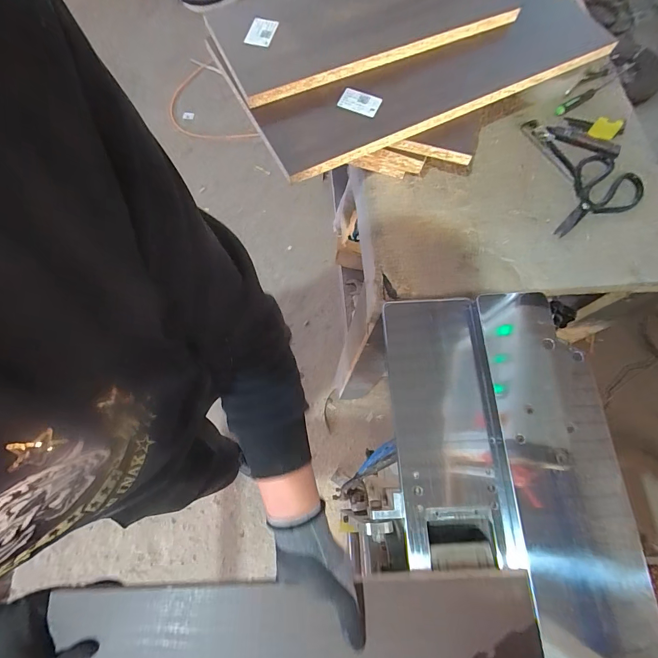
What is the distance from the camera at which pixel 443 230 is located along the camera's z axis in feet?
1.95

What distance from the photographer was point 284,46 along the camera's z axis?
57.6cm

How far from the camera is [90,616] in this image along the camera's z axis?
36.7cm

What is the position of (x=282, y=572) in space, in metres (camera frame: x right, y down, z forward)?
(-0.055, 0.281, 0.382)

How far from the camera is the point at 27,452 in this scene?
0.566 feet

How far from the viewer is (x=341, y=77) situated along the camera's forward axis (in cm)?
57.6

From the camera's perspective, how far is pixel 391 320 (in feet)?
3.61

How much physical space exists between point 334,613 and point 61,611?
1.032 feet

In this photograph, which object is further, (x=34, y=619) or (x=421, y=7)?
(x=421, y=7)

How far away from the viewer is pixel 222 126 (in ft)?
6.01

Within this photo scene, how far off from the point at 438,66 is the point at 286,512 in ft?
2.35

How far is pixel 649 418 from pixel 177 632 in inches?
68.97

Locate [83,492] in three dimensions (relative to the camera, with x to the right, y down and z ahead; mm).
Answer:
(-213, 142, 282)

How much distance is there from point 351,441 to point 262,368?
1.07 metres

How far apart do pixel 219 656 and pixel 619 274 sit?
753 millimetres

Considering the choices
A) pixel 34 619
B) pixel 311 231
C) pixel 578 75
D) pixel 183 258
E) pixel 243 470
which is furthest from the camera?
pixel 311 231

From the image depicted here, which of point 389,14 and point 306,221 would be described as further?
point 306,221

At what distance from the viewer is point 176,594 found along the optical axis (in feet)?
1.25

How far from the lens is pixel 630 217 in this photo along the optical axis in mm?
605

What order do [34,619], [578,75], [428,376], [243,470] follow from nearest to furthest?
[34,619] → [578,75] → [428,376] → [243,470]

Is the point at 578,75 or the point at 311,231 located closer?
the point at 578,75

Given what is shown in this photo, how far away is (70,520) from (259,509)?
1.11 metres

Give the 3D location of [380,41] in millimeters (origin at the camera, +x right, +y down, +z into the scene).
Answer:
(76, -438, 569)
